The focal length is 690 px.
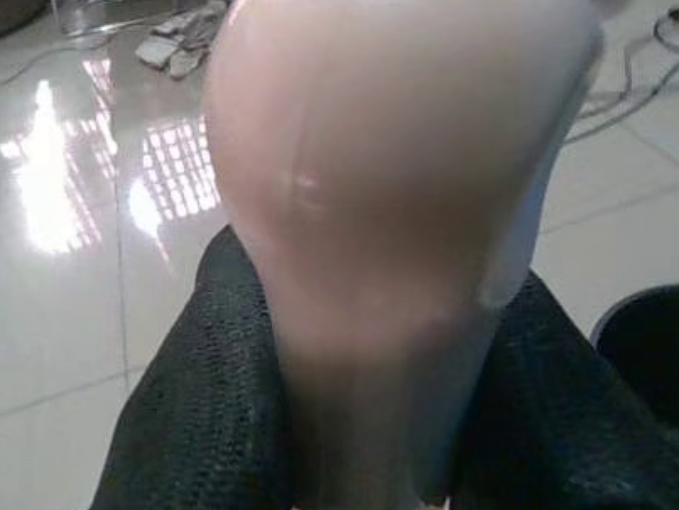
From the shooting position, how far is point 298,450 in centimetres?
7.2

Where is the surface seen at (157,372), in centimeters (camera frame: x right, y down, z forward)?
(-1.7, 1.1, 6.6)

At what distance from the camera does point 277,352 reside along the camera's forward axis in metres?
0.066

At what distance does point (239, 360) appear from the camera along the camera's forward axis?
65 mm

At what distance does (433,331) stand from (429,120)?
17 millimetres

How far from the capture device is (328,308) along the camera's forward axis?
5.7 centimetres

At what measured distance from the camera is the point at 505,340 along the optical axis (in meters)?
0.068

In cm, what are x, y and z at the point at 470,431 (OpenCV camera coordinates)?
(1.3, 1.7, 7.1)

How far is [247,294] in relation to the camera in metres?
0.070

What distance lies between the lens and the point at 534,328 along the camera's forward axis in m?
0.069

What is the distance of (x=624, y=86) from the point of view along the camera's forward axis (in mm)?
1429

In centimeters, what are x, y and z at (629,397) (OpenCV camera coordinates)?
(2.6, 1.3, 6.6)

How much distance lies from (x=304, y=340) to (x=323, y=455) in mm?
16

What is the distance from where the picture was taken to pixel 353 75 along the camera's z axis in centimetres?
5.7
